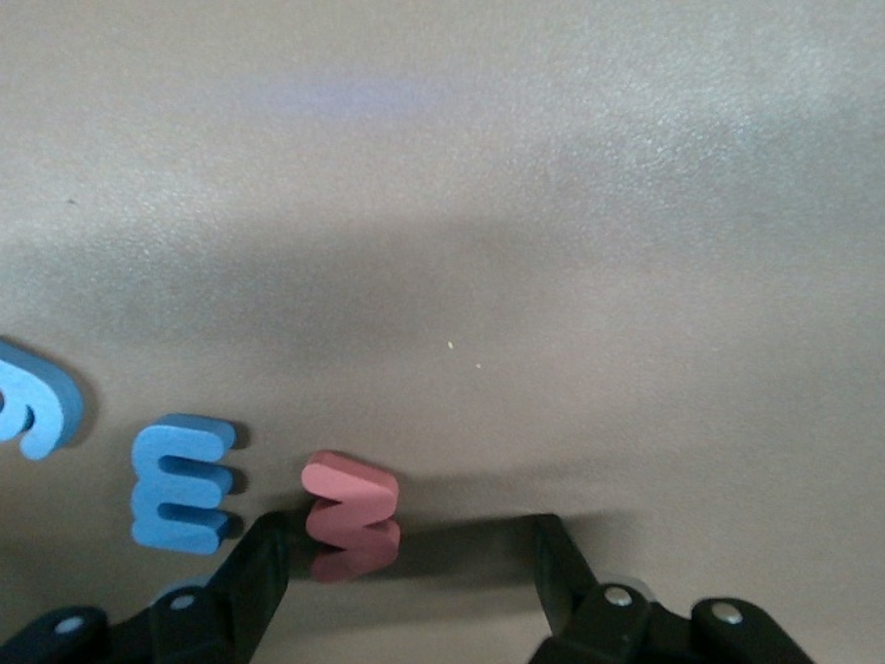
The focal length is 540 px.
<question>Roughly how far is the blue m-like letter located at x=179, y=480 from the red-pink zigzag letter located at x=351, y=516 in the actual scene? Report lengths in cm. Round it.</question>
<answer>5 cm</answer>
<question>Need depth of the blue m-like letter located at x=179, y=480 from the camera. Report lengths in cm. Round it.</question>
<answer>14 cm</answer>
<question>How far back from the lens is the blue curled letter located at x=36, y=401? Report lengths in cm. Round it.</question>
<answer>14 cm</answer>
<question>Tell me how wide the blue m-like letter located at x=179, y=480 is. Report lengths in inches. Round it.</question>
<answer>1 in</answer>
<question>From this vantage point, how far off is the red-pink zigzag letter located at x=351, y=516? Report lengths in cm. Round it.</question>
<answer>14 cm</answer>
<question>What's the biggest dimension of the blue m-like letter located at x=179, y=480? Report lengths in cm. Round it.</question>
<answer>4 cm</answer>
